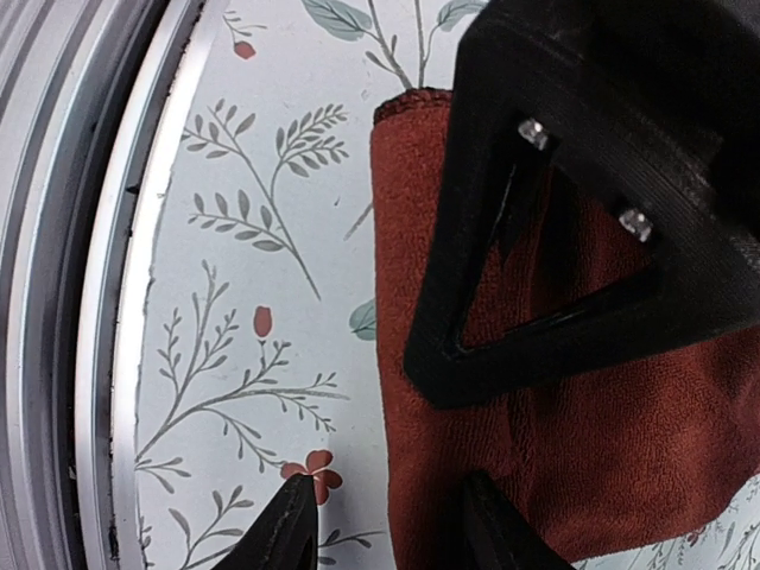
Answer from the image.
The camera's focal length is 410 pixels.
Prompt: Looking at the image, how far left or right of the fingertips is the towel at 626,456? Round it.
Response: Roughly 0.07m to the right.

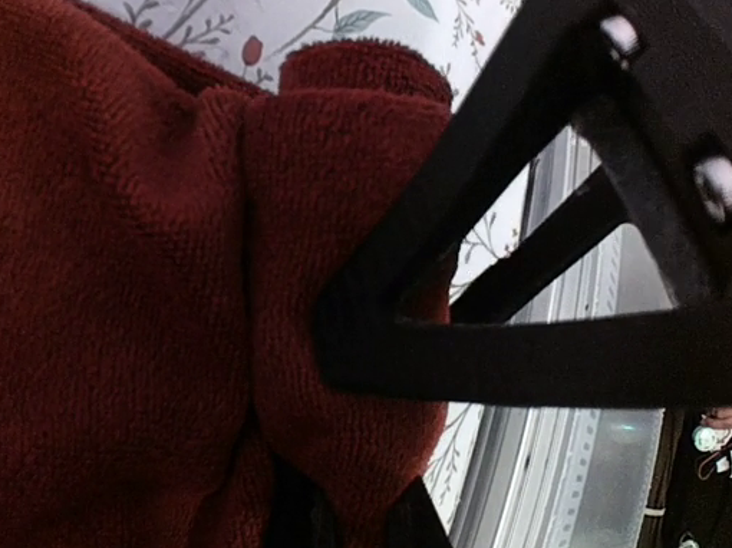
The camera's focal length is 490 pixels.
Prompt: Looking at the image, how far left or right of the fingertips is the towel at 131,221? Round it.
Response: Roughly 0.03m to the left.

